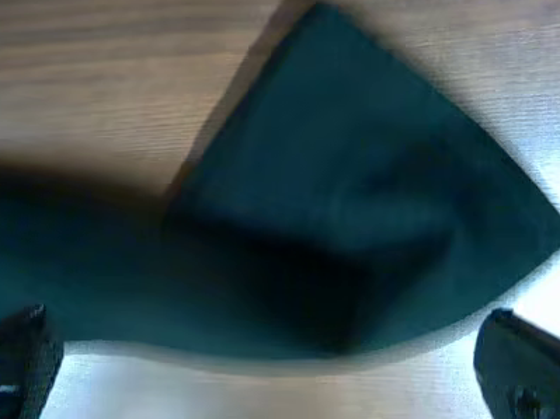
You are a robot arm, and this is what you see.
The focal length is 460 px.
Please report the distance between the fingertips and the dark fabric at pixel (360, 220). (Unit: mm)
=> 114 mm
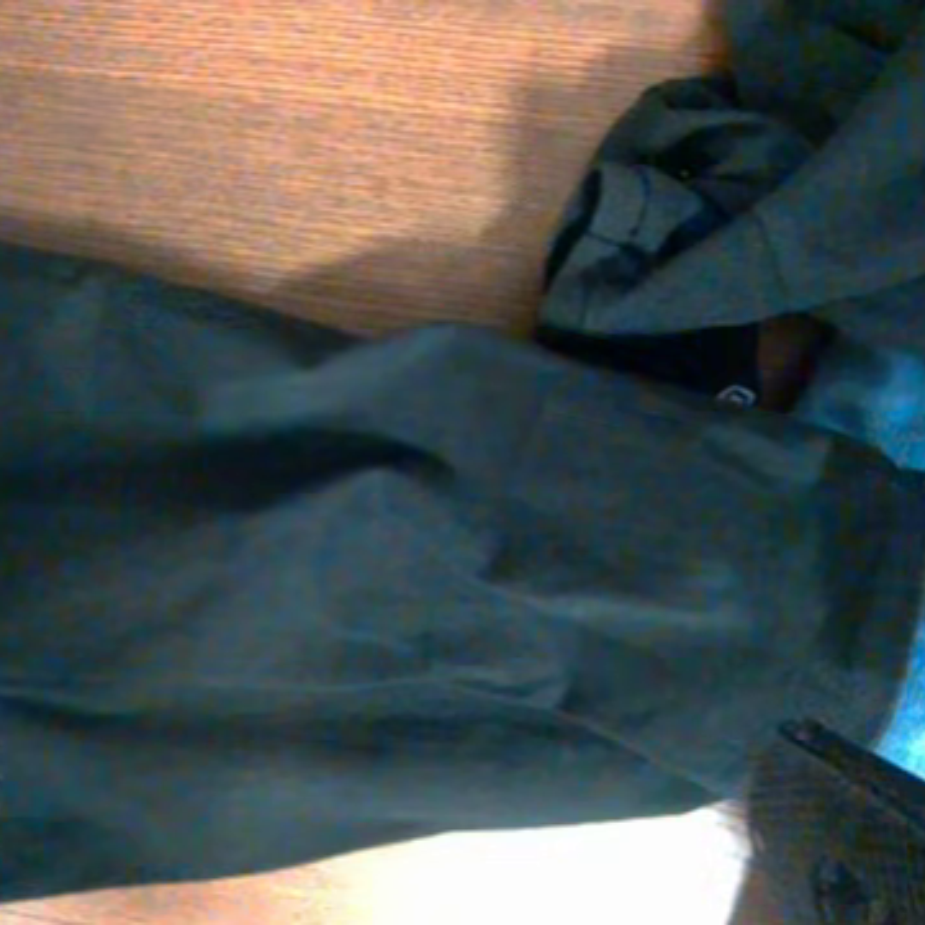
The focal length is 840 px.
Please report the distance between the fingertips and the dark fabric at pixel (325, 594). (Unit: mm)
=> 218 mm
